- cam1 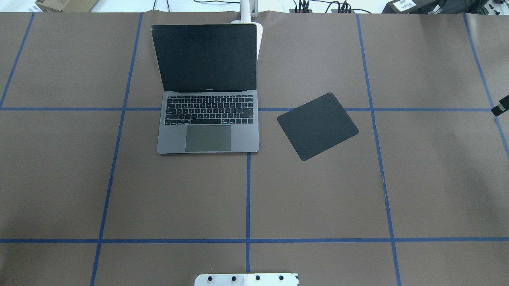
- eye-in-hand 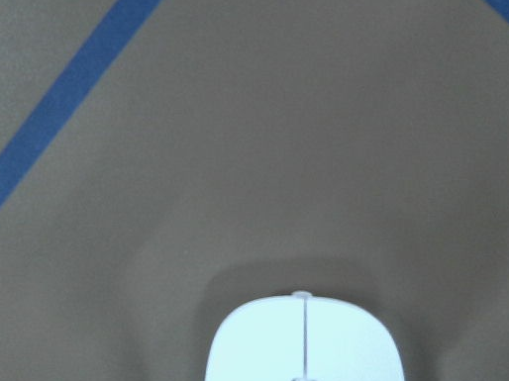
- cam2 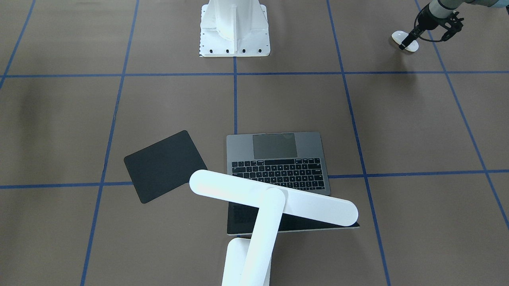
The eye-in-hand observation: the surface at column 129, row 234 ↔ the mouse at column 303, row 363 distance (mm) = 70
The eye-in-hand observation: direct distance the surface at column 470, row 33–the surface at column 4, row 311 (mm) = 180
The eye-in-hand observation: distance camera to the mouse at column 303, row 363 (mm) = 138
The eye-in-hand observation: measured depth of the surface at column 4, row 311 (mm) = 163
